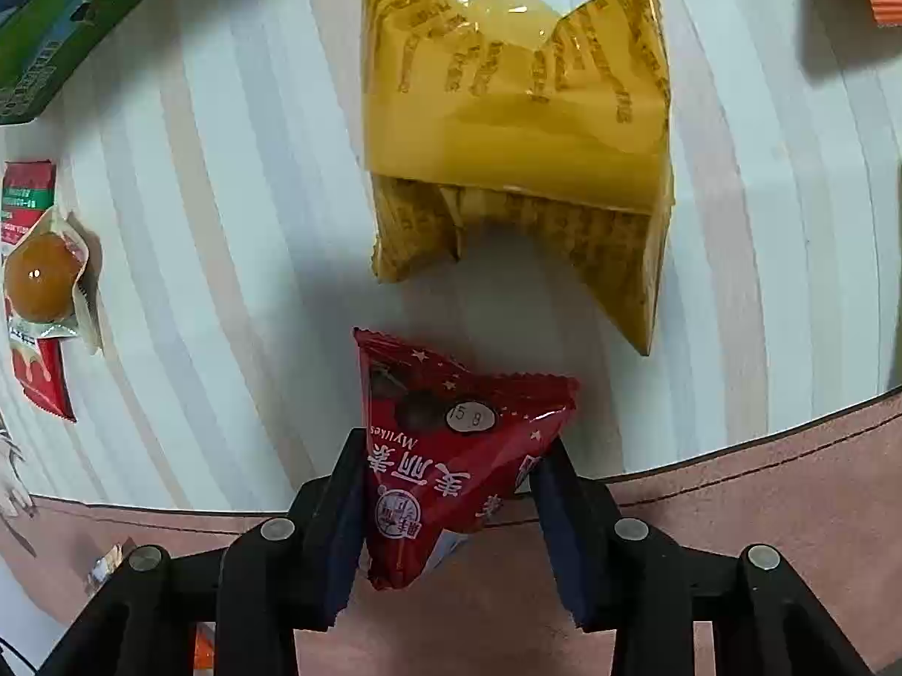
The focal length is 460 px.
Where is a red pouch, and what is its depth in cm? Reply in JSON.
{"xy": [453, 438], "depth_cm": 10.1}
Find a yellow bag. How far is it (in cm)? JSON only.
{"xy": [502, 110], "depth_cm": 6.8}
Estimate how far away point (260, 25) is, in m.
0.109
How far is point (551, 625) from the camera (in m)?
0.154
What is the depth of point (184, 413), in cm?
15.8
